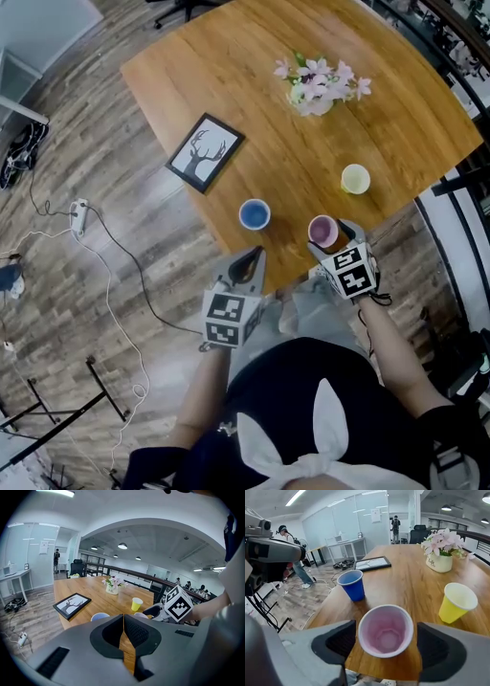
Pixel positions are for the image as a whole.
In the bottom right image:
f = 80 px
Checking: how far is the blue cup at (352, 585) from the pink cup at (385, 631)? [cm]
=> 13.3
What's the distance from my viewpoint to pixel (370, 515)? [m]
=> 2.267
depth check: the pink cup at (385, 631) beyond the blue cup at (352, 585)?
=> nope
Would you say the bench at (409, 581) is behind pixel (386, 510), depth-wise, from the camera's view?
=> nope
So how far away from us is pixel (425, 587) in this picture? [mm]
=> 229
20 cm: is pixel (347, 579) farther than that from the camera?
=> yep
